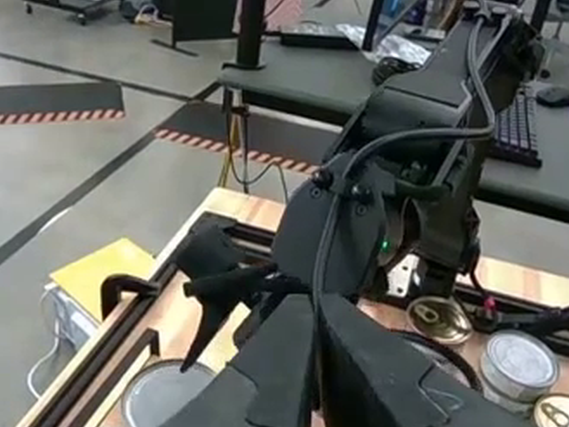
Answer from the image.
**Question:** Estimate the true distance between the spot at pixel [564, 374] and the spot at pixel [118, 57]. Use centimeters. Reply in plain English.
**Answer:** My estimate is 354 cm.

**Question:** Let me check the distance from the spot at pixel [191, 80] to the spot at pixel [326, 182]. Use centimeters. Reply in plain English.
**Answer:** It comes to 337 cm.

**Question:** distance camera the spot at pixel [118, 57]
Use centimeters. Reply in plain English.
**Answer:** The camera is 371 cm from the spot at pixel [118, 57].

**Question:** Kindly provide the distance between the spot at pixel [315, 70] and the spot at pixel [360, 223]. Use centimeters. Reply in plain English.
**Answer:** roughly 92 cm

**Question:** I'd like the distance from the camera to the spot at pixel [180, 33]. Use centimeters. Reply in plain English.
**Answer:** It's roughly 346 cm from the lens.

**Question:** Distance of the spot at pixel [191, 80] from the lens? Use centimeters. Reply in plain English.
**Answer:** Looks like 352 cm.

**Question:** hey which is further back, the spot at pixel [326, 182] or the spot at pixel [315, 70]
Reply in plain English.
**Answer:** The spot at pixel [315, 70] is further.

